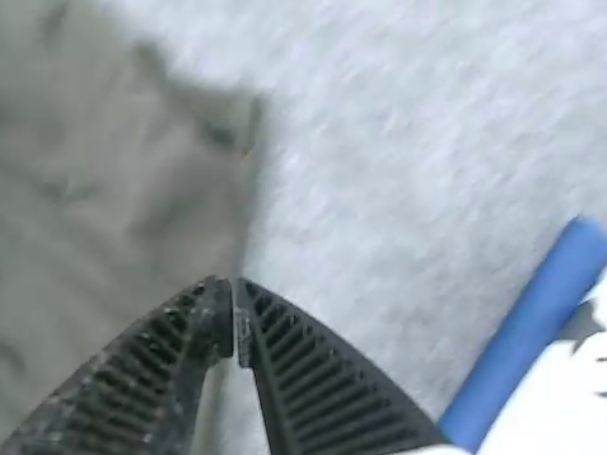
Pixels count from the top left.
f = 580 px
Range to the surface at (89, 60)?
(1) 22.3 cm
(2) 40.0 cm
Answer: (1)
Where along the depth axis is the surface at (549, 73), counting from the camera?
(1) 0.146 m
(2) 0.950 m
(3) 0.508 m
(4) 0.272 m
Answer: (4)
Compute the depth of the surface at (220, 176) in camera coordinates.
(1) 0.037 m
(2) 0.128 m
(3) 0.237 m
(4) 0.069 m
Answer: (3)
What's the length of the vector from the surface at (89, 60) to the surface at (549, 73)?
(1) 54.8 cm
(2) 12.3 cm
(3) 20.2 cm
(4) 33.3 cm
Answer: (3)
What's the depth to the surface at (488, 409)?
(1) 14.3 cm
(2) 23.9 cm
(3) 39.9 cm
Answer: (2)
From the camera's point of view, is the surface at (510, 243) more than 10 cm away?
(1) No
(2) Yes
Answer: (2)
